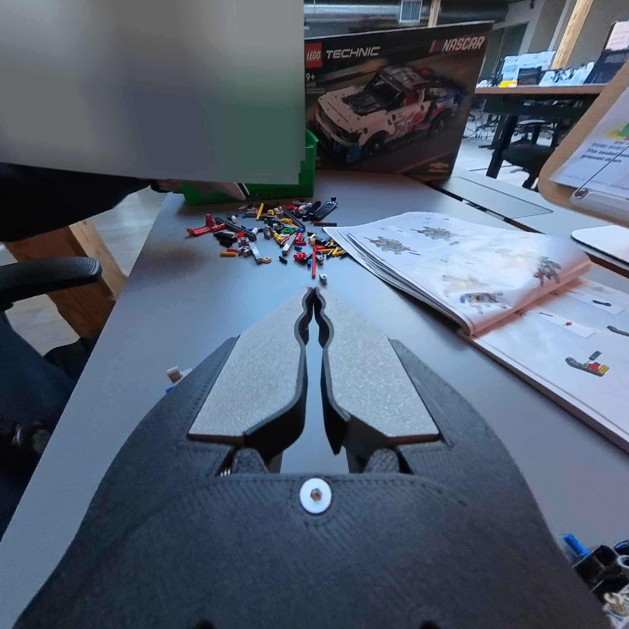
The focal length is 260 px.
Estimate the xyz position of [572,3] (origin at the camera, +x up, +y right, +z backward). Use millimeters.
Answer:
(5817, 4836, -4940)

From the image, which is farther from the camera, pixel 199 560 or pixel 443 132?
pixel 443 132

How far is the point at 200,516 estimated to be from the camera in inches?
1.85

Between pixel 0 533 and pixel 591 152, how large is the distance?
649 mm

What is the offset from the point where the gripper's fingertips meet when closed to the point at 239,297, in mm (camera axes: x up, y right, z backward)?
(6, -86, -151)

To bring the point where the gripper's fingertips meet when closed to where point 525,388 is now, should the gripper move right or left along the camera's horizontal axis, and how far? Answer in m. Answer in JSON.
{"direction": "right", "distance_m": 0.163}

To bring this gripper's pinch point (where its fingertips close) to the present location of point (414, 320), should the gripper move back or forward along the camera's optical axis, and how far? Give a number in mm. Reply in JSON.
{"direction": "forward", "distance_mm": 112}

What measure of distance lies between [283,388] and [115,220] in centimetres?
314.6

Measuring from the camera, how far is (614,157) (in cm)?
30.2

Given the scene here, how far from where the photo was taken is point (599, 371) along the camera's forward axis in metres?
0.20

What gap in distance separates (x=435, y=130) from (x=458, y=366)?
2.089 feet

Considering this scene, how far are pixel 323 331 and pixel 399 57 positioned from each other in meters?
0.73

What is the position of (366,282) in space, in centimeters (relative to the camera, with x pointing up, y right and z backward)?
(3.8, 6.3, -31.9)

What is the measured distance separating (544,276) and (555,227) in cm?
23.2

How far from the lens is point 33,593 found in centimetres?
12.8

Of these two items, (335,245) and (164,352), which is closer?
(164,352)

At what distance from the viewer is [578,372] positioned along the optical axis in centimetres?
20.5

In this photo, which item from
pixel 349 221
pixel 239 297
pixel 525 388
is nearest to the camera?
pixel 525 388

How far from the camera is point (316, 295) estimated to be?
127 mm

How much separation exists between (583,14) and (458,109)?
736.8cm

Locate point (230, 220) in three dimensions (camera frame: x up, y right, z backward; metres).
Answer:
(0.171, -0.153, -0.481)

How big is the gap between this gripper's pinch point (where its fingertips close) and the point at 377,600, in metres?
0.13

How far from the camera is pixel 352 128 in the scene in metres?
0.67

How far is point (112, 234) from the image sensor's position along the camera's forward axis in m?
2.19

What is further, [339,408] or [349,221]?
[349,221]

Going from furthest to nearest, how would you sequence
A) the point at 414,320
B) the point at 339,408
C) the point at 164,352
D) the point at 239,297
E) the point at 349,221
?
the point at 349,221 > the point at 239,297 > the point at 414,320 > the point at 164,352 > the point at 339,408

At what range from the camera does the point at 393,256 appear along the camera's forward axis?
349 mm
